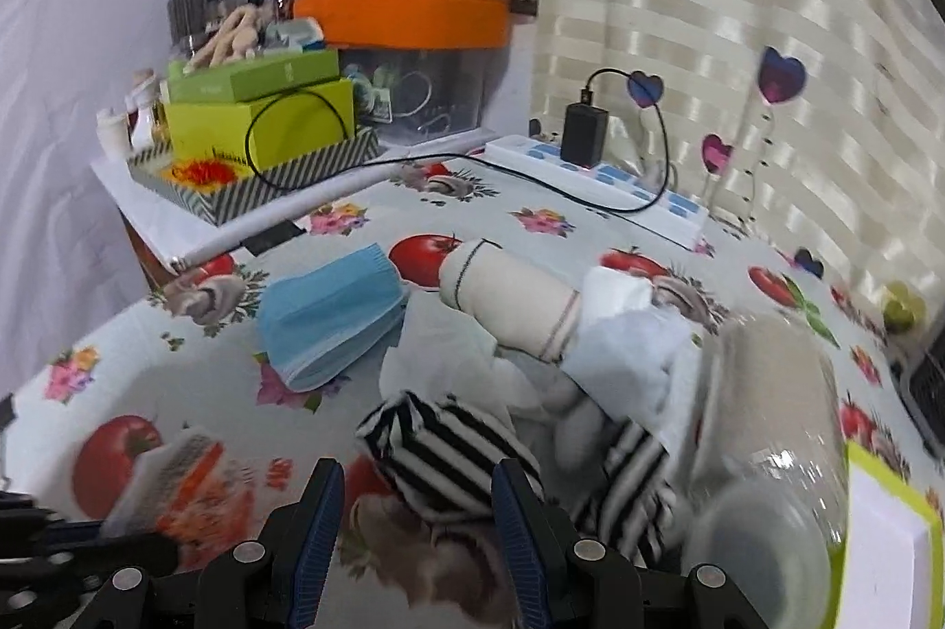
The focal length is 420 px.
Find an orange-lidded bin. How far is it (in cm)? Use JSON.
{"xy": [410, 20], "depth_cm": 35.7}
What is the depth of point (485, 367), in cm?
18.1
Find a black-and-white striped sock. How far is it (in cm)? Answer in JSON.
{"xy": [452, 459], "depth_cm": 15.1}
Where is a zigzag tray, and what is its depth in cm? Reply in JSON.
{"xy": [265, 193], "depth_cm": 38.1}
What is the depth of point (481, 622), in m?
0.142
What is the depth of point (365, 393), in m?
0.220
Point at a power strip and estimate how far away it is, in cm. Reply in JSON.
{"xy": [609, 178], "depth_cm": 38.2}
